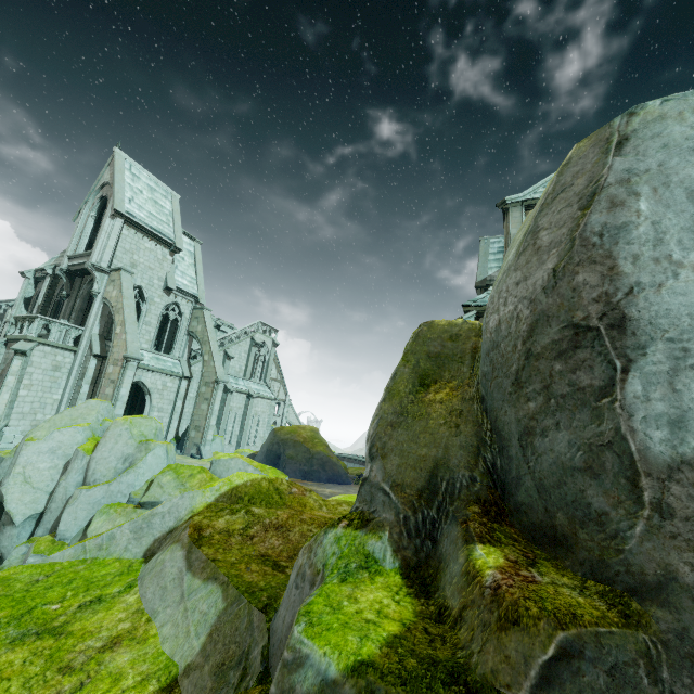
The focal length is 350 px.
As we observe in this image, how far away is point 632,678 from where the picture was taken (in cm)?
112

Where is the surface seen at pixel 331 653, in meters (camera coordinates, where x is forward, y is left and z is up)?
(1.33, 0.06, -1.17)

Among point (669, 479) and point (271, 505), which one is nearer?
point (669, 479)

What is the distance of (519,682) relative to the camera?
1118mm

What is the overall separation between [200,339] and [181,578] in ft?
88.5

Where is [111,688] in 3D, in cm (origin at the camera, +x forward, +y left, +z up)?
(246, 167, -241)

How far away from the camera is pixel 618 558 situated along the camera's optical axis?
1.36m

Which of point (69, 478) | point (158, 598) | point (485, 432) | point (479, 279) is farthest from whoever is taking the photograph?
point (479, 279)

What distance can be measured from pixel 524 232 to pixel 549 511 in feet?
5.92

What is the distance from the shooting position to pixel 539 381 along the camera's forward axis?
1.91 m

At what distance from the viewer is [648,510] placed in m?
1.33

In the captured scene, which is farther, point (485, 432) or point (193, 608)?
point (193, 608)

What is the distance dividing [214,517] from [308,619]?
3.05 meters

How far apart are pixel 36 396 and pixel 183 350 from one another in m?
9.84

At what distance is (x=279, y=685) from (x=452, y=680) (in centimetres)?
68

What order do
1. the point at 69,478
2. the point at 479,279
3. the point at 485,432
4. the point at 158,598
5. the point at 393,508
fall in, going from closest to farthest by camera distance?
the point at 393,508 < the point at 485,432 < the point at 158,598 < the point at 69,478 < the point at 479,279

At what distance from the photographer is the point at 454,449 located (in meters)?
2.23

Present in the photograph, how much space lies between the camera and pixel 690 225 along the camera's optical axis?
162 cm

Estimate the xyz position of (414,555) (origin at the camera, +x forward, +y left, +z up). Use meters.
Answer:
(1.97, -0.38, -1.18)

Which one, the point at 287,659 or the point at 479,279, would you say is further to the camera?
the point at 479,279

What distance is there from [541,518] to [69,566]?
5138mm

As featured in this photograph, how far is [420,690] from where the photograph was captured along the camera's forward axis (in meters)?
1.17

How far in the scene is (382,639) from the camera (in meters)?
1.38
